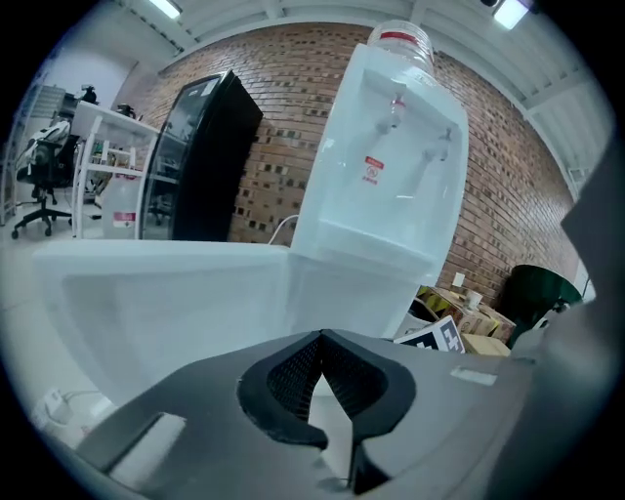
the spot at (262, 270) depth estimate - 17.9 cm.
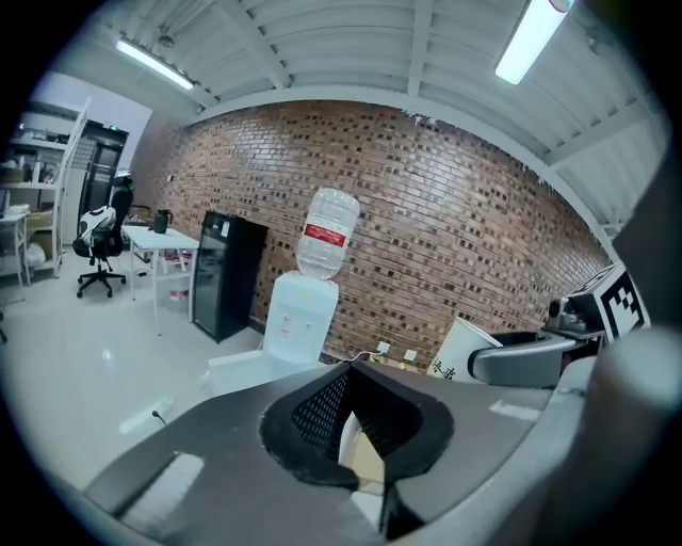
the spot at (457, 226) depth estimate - 103.6 cm.
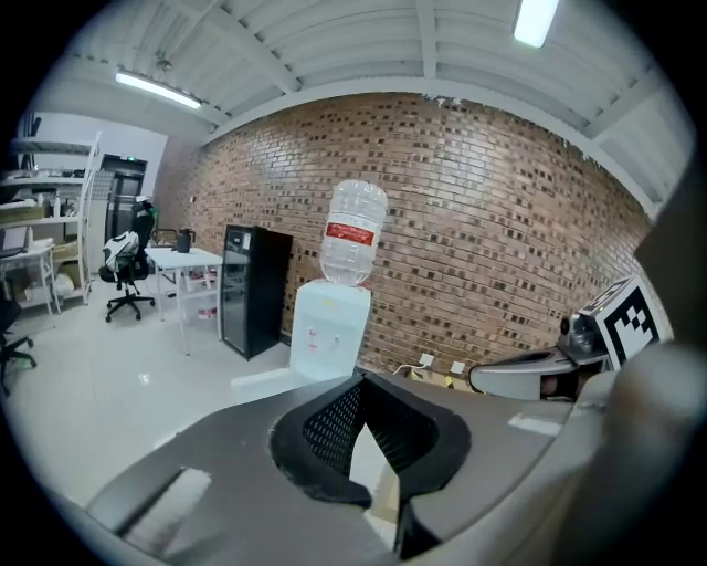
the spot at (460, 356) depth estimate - 101.7 cm.
